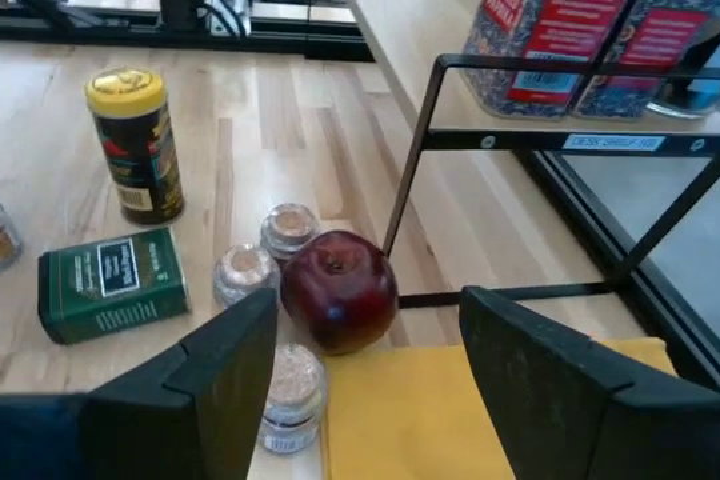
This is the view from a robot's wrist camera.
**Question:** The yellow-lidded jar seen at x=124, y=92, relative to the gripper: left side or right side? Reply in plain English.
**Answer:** With respect to the fingers, the yellow-lidded jar seen at x=124, y=92 is located on the left.

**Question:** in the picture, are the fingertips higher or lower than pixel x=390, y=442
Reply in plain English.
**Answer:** In the picture, the fingertips appear higher than pixel x=390, y=442.

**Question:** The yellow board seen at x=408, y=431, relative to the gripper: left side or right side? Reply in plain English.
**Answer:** With respect to the fingers, the yellow board seen at x=408, y=431 is located on the right.

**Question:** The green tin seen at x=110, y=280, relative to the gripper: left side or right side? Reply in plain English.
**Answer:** With respect to the fingers, the green tin seen at x=110, y=280 is located on the left.

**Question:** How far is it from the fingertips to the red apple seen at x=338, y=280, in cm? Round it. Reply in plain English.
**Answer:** From the end effector fingertips to the red apple seen at x=338, y=280 it is 12 centimetres.

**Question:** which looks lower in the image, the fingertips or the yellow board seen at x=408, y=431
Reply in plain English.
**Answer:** The yellow board seen at x=408, y=431 is lower in the image.

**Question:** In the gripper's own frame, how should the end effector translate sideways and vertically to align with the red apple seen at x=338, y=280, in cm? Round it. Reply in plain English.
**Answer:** The alignment correction needed for the red apple seen at x=338, y=280 in the tool frame is 1 centimetre left and 5 centimetres down.

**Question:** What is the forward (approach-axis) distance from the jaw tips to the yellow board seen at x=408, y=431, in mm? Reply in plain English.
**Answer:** Only counting the approach direction, the yellow board seen at x=408, y=431 is forward of the fingertip plane by 95 millimetres.

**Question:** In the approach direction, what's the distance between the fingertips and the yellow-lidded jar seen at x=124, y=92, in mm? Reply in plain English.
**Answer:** Only counting the approach direction, the yellow-lidded jar seen at x=124, y=92 is forward of the fingertip plane by 186 millimetres.

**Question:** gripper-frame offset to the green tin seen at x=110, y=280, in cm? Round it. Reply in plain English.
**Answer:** Measured from the fingertips in gripper coordinates, the green tin seen at x=110, y=280 lies 14 centimetres left, 6 centimetres down and 14 centimetres forward.

